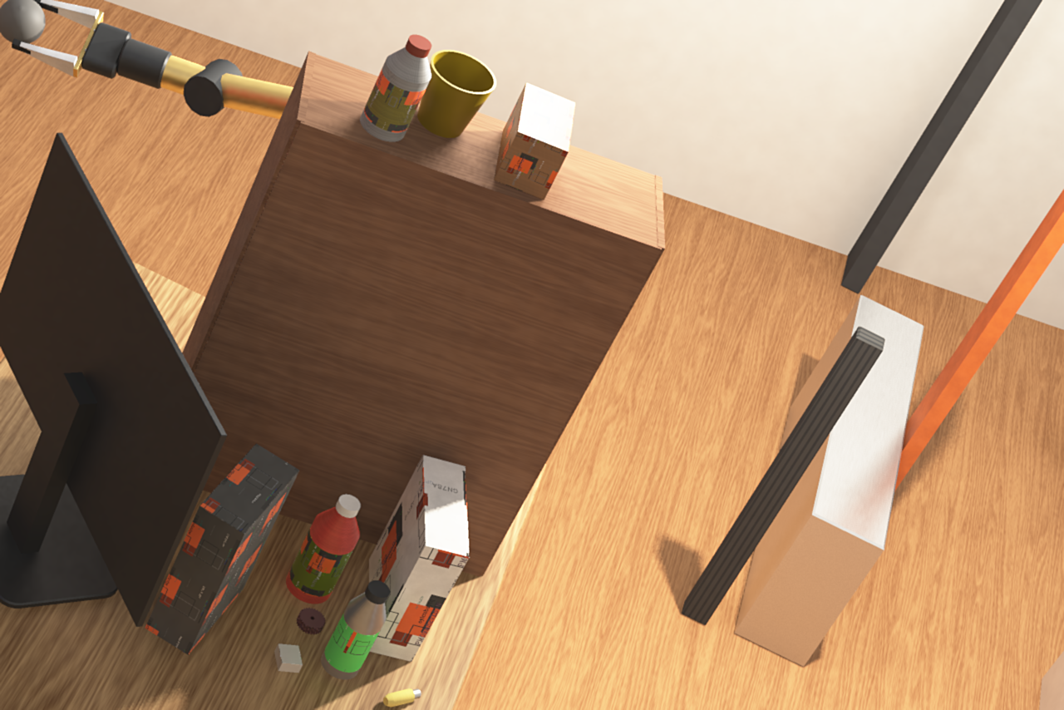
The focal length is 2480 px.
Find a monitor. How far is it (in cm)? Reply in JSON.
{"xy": [95, 411], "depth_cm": 304.6}
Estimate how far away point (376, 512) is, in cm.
343.3
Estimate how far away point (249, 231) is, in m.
3.14
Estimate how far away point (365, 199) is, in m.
3.10
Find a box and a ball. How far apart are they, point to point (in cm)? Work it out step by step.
Box: pixel (421, 554), depth ≈ 319.7 cm
Ball: pixel (22, 20), depth ≈ 343.5 cm
Offset in the image plane ≈ 91.6 cm
Depth offset = 343.5 - 319.7 = 23.8 cm
Total distance = √(offset in the image plane² + depth offset²) = √(91.6² + 23.8²) = 94.6 cm
